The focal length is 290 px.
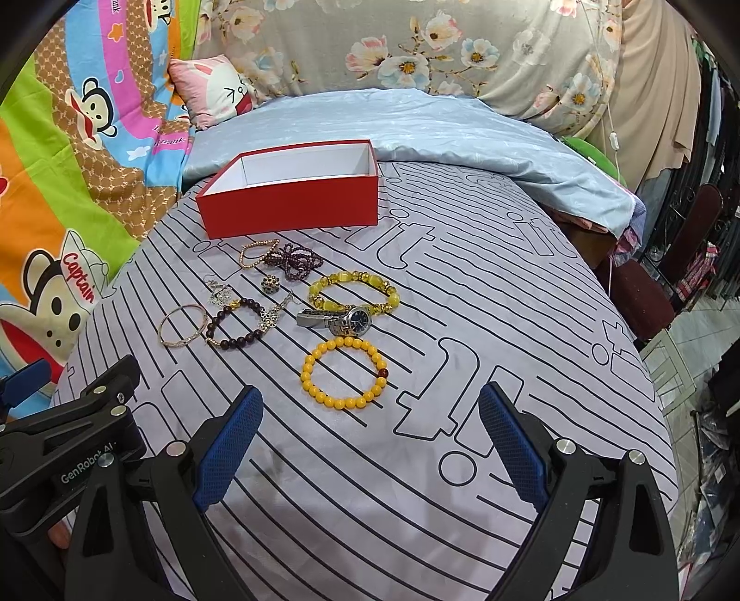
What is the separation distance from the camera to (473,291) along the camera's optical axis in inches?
10.71

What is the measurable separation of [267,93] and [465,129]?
0.91 m

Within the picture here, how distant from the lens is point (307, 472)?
0.532 ft

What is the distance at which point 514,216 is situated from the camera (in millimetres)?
374

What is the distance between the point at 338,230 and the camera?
1.101ft

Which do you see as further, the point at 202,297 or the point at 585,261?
the point at 585,261

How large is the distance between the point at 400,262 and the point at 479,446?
198mm

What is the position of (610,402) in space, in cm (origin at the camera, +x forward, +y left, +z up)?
(18.4, -21.9, -8.4)

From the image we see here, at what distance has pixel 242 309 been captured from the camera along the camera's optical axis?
25.8 cm

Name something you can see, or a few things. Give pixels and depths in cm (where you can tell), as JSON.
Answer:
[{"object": "light blue blanket", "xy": [416, 130], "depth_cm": 59.0}, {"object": "small pink pillow", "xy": [212, 90], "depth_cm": 68.6}, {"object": "silver watch", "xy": [335, 320], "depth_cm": 23.7}, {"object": "yellow stone bracelet", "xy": [354, 291]}, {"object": "yellow bead bracelet", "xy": [344, 372]}, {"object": "purple bead strand", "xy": [291, 261]}]

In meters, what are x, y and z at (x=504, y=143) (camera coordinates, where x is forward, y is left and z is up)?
(0.590, -0.344, 0.433)

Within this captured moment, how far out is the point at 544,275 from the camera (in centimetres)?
28.9

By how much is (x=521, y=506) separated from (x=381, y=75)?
1.39 metres

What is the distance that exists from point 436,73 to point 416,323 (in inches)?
49.38

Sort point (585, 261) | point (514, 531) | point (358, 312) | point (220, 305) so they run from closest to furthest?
point (514, 531) < point (358, 312) < point (220, 305) < point (585, 261)

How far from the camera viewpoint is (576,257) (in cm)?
31.7

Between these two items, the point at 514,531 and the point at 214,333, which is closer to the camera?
the point at 514,531

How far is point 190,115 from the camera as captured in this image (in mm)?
692
